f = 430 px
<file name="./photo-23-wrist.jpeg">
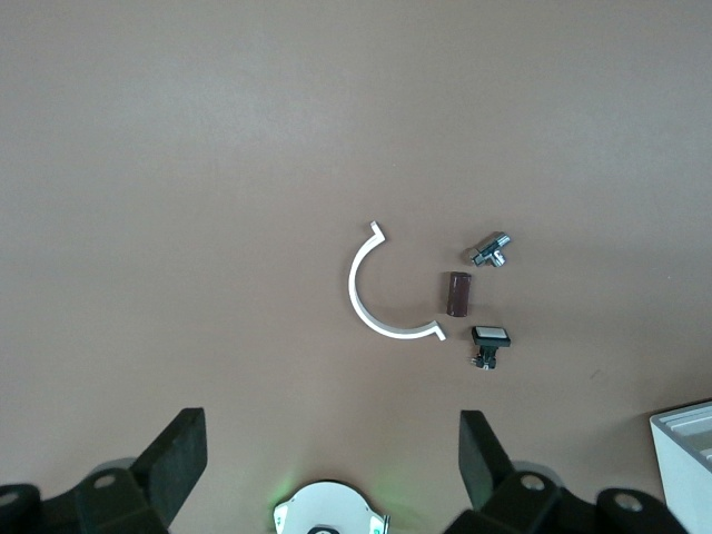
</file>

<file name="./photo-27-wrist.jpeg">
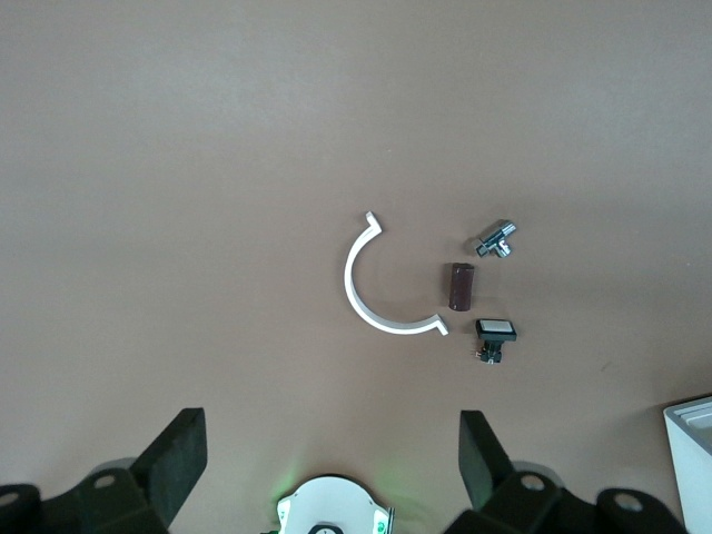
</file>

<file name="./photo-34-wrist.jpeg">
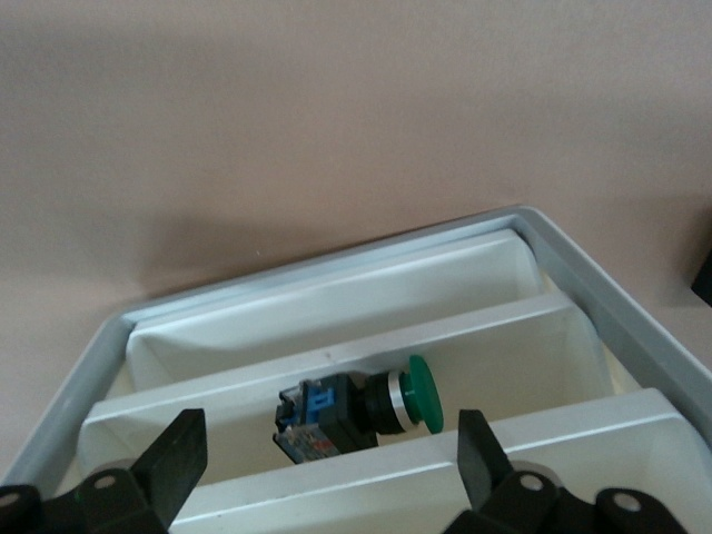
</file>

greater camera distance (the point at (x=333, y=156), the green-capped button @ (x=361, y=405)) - The point at (x=333, y=156).
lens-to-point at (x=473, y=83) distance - 23 cm.
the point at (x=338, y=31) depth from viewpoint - 21 cm.
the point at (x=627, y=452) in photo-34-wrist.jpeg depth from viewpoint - 16 cm.
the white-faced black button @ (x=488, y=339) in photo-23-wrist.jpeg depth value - 62 cm.
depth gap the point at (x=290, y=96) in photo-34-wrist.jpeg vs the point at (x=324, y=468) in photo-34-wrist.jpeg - 7 cm.
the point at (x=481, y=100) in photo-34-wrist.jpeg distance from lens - 23 cm.
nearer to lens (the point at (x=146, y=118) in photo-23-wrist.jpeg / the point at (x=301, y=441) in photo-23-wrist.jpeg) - The point at (x=146, y=118) in photo-23-wrist.jpeg.
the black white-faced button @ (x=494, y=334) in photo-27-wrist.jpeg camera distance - 59 cm.
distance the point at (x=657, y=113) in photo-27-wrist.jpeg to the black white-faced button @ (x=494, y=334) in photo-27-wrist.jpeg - 34 cm.
